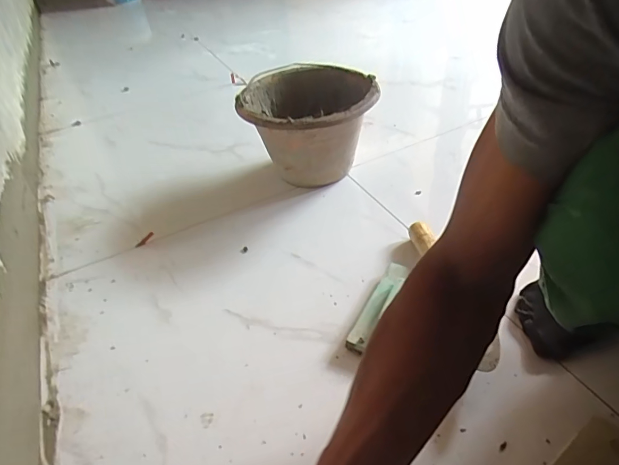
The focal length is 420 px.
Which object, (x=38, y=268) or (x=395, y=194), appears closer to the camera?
(x=38, y=268)

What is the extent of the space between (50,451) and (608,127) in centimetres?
60.0

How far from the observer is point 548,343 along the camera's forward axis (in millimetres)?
500

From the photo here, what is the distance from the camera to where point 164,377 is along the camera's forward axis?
1.753 ft

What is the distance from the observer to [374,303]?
1.817ft

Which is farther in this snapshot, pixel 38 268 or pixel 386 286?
pixel 38 268

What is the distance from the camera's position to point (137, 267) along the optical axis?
2.255 ft

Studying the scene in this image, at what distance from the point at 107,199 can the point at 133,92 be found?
56.6cm

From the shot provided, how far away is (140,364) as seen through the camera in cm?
55.4

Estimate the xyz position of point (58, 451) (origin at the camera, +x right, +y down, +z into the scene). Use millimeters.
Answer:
(-274, 240, 480)

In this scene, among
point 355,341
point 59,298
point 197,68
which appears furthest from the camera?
point 197,68

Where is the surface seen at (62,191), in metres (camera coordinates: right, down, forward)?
(-0.510, -0.087, 0.895)

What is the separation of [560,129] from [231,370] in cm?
45.0

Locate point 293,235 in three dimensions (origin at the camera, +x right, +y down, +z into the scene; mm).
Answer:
(-27, 4, 716)

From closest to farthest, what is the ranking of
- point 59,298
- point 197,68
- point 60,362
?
point 60,362 → point 59,298 → point 197,68

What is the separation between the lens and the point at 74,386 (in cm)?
54.2

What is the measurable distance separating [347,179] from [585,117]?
60.5cm

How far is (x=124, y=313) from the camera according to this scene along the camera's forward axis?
2.042 ft

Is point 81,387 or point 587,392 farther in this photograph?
point 81,387

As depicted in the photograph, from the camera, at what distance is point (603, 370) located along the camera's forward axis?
1.523 feet

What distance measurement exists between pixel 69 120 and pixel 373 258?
985mm

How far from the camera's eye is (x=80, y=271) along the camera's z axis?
702 mm

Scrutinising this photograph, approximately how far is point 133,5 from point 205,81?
4.772 ft
